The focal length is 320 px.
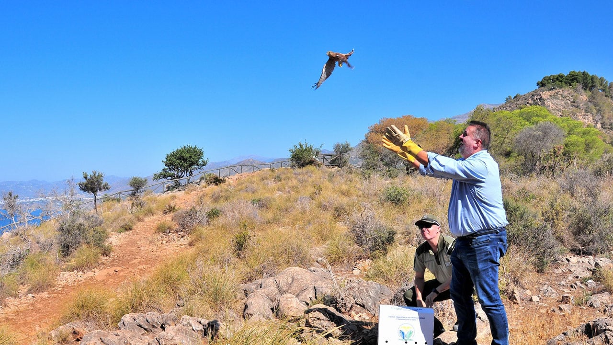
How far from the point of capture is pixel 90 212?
11.1 meters

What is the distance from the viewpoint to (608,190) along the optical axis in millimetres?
7914

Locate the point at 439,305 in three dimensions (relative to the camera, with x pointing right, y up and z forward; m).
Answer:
(1.68, -1.68, 3.99)

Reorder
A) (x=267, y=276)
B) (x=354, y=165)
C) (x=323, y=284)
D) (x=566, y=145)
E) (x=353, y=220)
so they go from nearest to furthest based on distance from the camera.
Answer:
(x=323, y=284) → (x=267, y=276) → (x=353, y=220) → (x=566, y=145) → (x=354, y=165)

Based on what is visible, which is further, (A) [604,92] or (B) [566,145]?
(A) [604,92]

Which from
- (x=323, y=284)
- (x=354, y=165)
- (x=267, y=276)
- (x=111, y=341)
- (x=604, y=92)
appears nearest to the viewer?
(x=111, y=341)

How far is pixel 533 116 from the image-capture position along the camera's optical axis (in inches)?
805

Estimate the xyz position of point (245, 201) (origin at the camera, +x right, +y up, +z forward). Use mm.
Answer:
(-2244, -1065, 11633)

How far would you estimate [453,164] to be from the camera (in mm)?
2350

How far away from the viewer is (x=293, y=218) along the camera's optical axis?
912cm

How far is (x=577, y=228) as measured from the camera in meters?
6.17

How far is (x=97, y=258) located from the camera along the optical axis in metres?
7.85

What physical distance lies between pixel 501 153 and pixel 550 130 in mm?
2210

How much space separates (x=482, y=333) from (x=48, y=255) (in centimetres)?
939

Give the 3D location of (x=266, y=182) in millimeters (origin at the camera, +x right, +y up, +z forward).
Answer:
(-2335, -594, 18266)

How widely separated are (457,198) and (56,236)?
34.1 ft

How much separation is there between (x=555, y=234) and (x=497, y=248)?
5044mm

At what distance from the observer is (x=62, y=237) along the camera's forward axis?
28.0ft

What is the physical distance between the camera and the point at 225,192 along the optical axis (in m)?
15.1

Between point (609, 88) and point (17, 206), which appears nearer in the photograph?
point (17, 206)

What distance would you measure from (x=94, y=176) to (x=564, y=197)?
60.1 ft

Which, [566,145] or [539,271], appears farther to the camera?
[566,145]

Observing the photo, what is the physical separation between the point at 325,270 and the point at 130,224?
27.8ft
